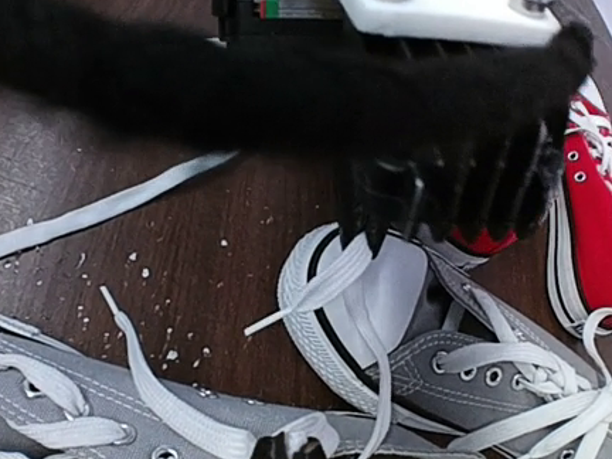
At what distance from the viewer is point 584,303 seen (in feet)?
0.888

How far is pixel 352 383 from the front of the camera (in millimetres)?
199

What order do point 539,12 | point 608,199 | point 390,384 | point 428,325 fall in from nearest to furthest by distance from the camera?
point 539,12, point 390,384, point 428,325, point 608,199

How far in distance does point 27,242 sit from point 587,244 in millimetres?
323

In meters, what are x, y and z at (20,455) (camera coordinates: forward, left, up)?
(0.120, 0.087, -0.072)

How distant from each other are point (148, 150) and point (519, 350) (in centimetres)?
20.5

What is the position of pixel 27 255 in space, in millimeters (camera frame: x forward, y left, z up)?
(195, 127, -14)

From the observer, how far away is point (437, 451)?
157 millimetres

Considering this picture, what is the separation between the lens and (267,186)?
257 mm

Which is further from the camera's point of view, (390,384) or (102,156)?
(102,156)

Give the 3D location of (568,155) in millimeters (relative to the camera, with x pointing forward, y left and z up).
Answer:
(318, -196, 52)

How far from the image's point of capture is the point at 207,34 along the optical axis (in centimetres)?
28.9

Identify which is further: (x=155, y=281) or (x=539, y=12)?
(x=155, y=281)

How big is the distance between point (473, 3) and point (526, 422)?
0.614 feet

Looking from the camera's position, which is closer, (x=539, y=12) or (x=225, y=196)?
(x=539, y=12)

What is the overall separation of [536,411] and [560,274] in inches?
5.19

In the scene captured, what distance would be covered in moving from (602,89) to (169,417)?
0.567m

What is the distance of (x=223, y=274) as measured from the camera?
22.8 centimetres

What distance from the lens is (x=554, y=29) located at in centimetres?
6.6

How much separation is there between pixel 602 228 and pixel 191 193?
0.255 metres

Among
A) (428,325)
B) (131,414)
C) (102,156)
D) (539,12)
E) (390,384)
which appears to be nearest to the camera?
(539,12)

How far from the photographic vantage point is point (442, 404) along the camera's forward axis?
0.647ft

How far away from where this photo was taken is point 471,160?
63 mm
